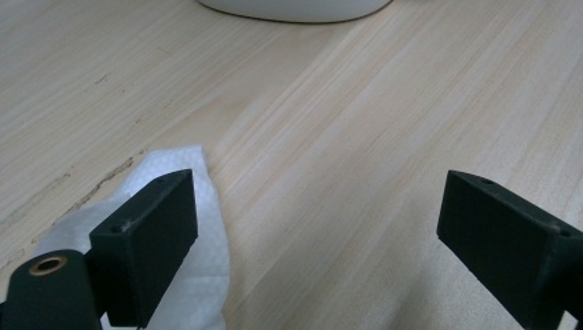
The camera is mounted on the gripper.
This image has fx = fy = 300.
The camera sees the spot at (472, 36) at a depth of 0.182 metres.
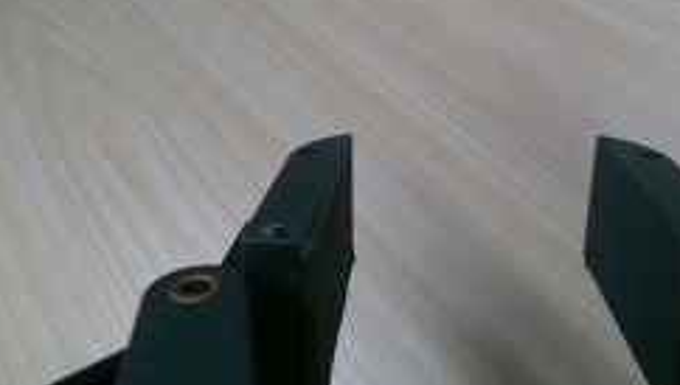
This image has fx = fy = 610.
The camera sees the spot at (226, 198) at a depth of 0.170 metres.
